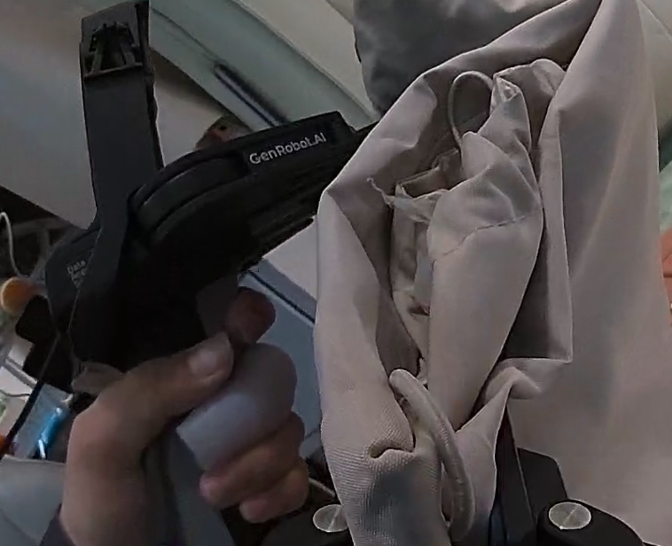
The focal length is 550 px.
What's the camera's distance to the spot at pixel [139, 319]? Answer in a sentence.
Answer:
The photo places the spot at pixel [139, 319] at a depth of 15.2 centimeters.
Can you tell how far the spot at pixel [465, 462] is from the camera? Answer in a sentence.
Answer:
Along the camera's viewing axis, the spot at pixel [465, 462] is 8.5 centimeters out.
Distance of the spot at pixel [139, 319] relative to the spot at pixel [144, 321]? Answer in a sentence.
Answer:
The straight-line distance between the spot at pixel [144, 321] and the spot at pixel [139, 319] is 0.2 centimeters.
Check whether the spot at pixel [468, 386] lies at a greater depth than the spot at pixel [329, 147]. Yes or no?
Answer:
no
